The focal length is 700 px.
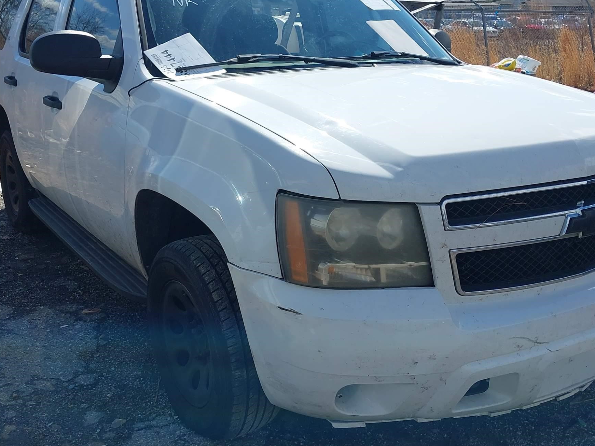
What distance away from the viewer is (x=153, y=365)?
3.41 meters

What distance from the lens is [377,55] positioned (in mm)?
3438

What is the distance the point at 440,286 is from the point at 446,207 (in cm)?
23

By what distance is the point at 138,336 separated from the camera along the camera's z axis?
3.74 m

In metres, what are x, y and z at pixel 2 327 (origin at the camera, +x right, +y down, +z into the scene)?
(-1.63, 0.58, 3.84)

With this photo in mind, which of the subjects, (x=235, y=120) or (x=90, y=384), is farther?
(x=90, y=384)

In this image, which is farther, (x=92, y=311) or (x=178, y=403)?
(x=92, y=311)

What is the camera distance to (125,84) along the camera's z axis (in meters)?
3.03

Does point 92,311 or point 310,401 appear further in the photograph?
point 92,311

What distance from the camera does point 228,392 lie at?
2.41 metres

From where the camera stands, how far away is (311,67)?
10.3 ft

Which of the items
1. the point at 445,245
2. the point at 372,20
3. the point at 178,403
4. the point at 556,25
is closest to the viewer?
the point at 445,245

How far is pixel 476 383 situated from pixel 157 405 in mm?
1473

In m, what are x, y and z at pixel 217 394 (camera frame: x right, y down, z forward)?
(-0.28, 0.60, 2.47)

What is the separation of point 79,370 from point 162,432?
2.42ft

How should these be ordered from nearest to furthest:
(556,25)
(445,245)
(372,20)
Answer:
(445,245)
(372,20)
(556,25)

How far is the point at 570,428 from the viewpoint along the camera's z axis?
2.89m

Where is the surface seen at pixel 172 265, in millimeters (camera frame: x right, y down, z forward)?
(-461, 155, 2570)

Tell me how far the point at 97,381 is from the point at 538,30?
1376cm

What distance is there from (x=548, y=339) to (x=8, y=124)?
4243 millimetres

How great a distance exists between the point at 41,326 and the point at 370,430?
6.54ft

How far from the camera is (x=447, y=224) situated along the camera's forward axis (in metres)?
2.06

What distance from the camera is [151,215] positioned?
294 centimetres
